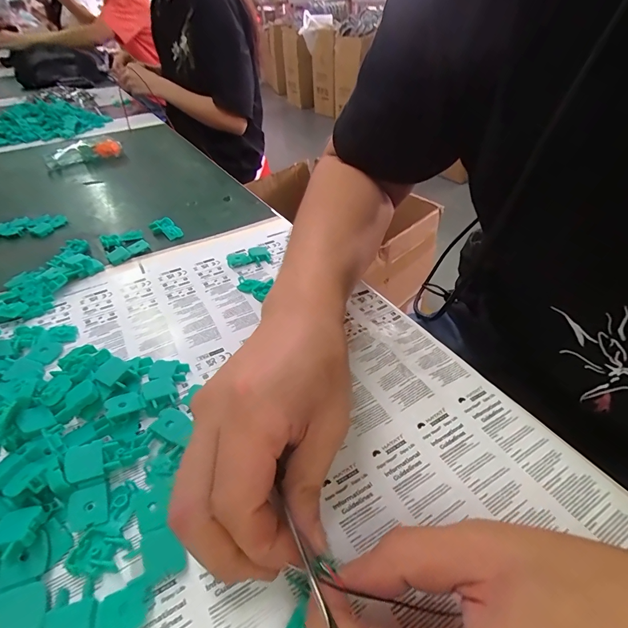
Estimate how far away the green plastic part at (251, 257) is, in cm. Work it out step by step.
Endpoints: (226, 260), (271, 253)
Real size: about 4.7 cm
Size in the image = sqrt((271 - 226)^2 + (260 - 253)^2) = 46 px
Focal length: about 360 px
Distance = focal length * real size / size in the image = 360 * 4.7 / 46 = 36.8 cm
